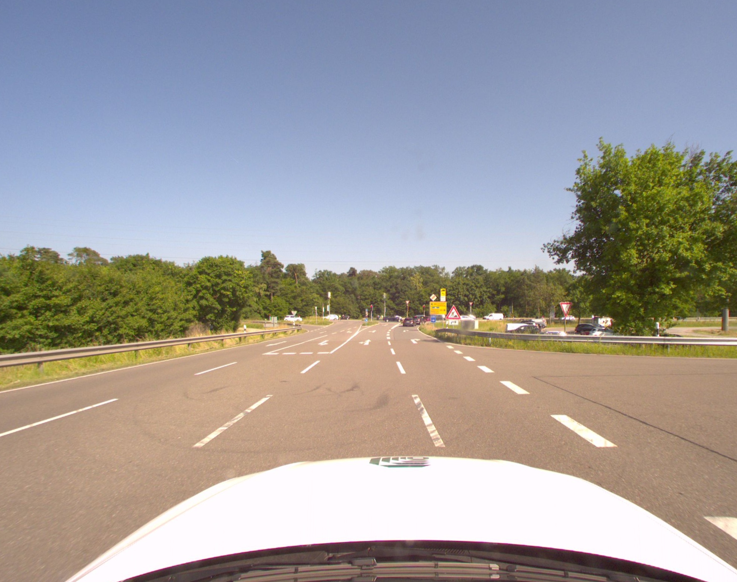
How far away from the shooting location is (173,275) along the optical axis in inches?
2363

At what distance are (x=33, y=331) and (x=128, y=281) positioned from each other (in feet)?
31.9

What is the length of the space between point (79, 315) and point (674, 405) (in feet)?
98.0

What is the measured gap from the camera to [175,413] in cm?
613

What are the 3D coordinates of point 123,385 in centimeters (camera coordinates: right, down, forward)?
(-598, 233, 926)

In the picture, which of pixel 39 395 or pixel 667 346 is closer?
pixel 39 395

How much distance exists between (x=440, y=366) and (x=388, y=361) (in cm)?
226

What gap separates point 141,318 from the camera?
29.4 m

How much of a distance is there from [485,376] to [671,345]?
10.2 meters

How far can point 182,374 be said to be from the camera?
1106cm

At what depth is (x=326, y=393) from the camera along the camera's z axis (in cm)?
753

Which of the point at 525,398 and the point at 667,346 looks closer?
the point at 525,398

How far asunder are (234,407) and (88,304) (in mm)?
23945

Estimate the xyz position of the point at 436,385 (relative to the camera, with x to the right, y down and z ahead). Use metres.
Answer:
(1.56, 2.13, 8.01)

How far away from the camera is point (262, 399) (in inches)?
278

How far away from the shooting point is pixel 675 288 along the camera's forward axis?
16134mm

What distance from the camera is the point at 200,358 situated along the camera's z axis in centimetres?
1588

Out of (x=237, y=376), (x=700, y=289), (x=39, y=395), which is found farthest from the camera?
(x=700, y=289)

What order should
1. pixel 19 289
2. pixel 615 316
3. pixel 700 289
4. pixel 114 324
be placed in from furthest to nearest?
pixel 114 324, pixel 19 289, pixel 615 316, pixel 700 289

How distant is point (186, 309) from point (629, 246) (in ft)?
114

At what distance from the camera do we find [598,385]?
24.6 ft

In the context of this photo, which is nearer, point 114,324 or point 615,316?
point 615,316

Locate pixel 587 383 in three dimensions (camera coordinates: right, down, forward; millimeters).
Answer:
(4971, 2075, 7771)
